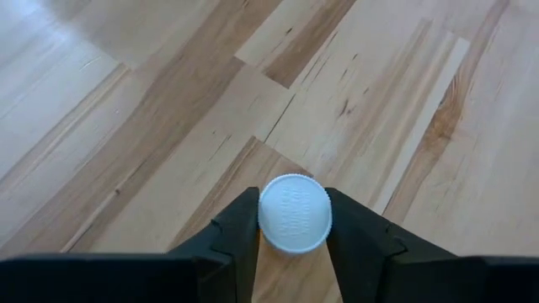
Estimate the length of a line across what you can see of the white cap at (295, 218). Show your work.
Actual size ≈ 2.7 cm
Edge pixels: (295, 174), (295, 253)
Apparent size = 253 − 174 = 79 px
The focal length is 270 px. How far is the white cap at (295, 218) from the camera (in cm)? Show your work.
Distance = focal length × actual size / apparent size = 270 × 2.7 / 79 = 9.2 cm
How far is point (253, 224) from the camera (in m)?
0.08
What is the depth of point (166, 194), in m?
0.15
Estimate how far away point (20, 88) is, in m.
0.17
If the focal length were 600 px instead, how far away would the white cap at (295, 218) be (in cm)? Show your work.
Distance = focal length × actual size / apparent size = 600 × 2.7 / 79 = 20.5 cm
